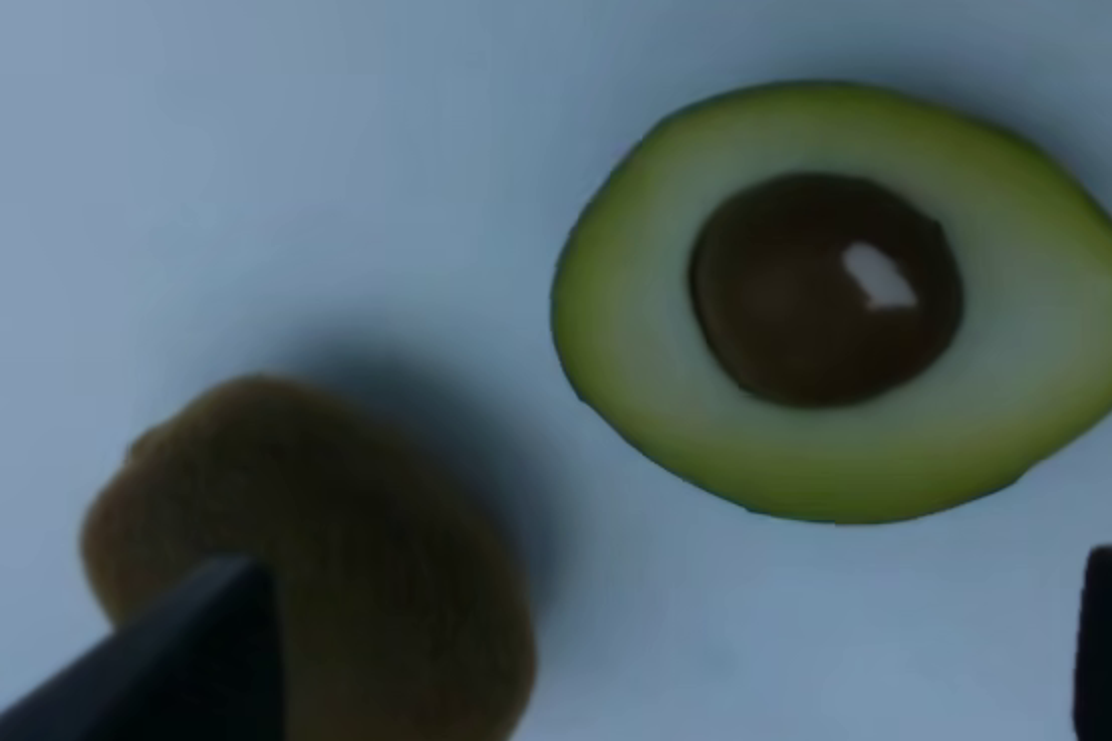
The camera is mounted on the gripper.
How far should the jaws open to grab the green fruit seen at [840, 300], in mm?
About 83 millimeters
What is the direct line distance between the green fruit seen at [840, 300] and the brown kiwi seen at [398, 585], in mm?
About 88 millimeters
